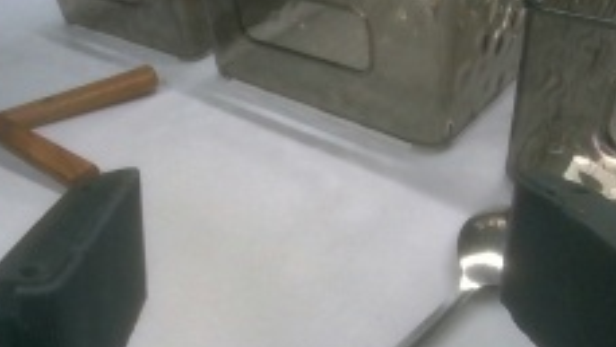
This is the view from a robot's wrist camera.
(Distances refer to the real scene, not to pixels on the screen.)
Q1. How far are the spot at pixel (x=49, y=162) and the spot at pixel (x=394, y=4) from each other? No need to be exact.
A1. ~17 cm

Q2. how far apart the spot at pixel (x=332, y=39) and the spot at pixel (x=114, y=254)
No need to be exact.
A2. Somewhere around 20 cm.

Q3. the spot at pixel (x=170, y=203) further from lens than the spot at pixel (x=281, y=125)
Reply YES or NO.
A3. NO

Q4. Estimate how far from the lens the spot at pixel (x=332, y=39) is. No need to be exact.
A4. About 26 cm from the camera.

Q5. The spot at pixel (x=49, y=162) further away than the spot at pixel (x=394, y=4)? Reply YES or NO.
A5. YES

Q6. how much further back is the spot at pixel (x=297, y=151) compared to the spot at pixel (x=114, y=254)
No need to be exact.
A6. About 20 cm.

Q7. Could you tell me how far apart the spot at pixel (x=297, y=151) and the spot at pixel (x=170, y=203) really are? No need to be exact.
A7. That's roughly 6 cm.

